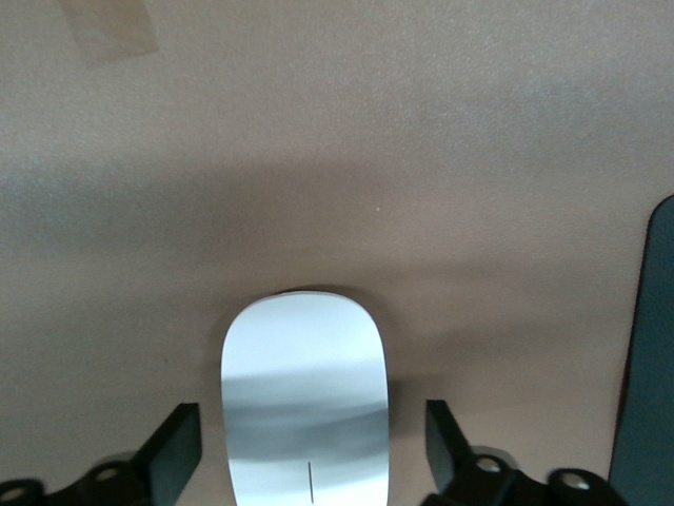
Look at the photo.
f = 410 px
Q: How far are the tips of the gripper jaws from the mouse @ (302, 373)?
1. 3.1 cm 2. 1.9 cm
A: 1
